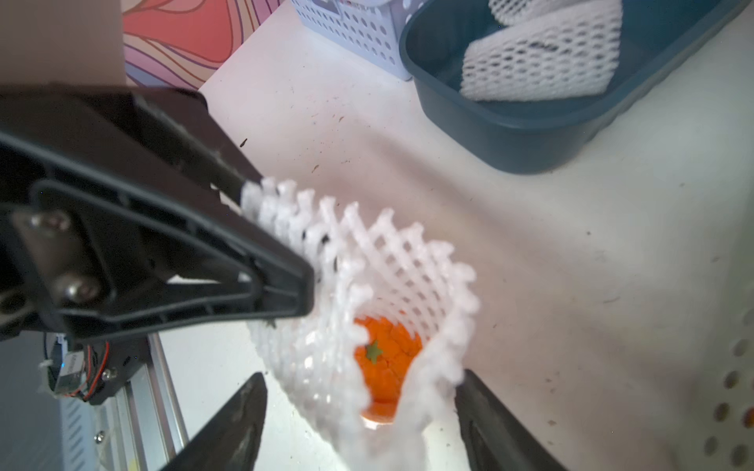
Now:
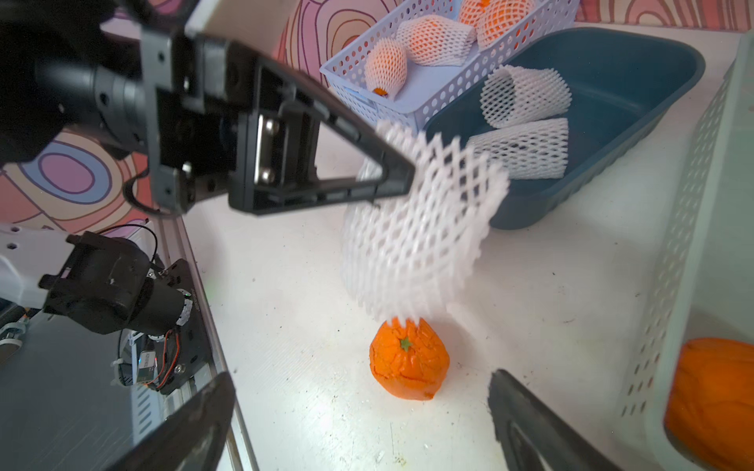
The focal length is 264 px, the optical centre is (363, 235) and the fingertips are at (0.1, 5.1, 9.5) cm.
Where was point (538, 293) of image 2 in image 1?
[567, 262]
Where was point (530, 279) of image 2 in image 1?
[555, 242]
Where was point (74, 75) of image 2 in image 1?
out of view
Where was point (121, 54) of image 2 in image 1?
out of view
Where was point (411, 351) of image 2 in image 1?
[382, 363]
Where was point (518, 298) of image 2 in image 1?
[538, 269]
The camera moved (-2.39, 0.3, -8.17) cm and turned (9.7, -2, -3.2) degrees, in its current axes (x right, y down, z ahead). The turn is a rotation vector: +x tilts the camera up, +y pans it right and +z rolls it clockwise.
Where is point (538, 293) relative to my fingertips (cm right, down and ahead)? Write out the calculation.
Match in image 1: (567, 262)
Lens distortion: small
Corrected for the turn = (567, 262) rotated by (-9.7, 2, 3.2) degrees = (587, 322)
Shift in x = 587 - 538 = 49 px
Pixels from centre = 587 - 363 = 224 px
Depth = (focal length × move right - pixels from centre × move ahead) / shift = (264 × (-2.39) - 224 × (-8.17)) / 49 = (-630.96 - (-1830.08)) / 49 = 1199.12 / 49 = 24.5 cm
Right of the camera ≈ 16.3 cm
Down from the camera ≈ 5.1 cm
From the fingertips = (right, down, depth) - fingertips = (16.3, 5.1, 24.5) - (0.1, 5.1, 9.5) = (16.2, 0.0, 15.0) cm
Between the fingers? no
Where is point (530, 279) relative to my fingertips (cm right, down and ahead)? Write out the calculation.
Match in image 1: (555, 242)
Lens distortion: small
Corrected for the turn = (555, 242) rotated by (-9.7, 2, 3.2) degrees = (572, 300)
Shift in x = 572 - 530 = 42 px
Pixels from centre = 572 - 363 = 209 px
Depth = (focal length × move right - pixels from centre × move ahead) / shift = (264 × (-2.39) - 209 × (-8.17)) / 42 = (-630.96 - (-1707.53)) / 42 = 1076.57 / 42 = 25.6 cm
Right of the camera ≈ 16.2 cm
Down from the camera ≈ 4.0 cm
From the fingertips = (right, down, depth) - fingertips = (16.2, 4.0, 25.6) - (0.1, 5.1, 9.5) = (16.1, -1.1, 16.1) cm
Between the fingers? no
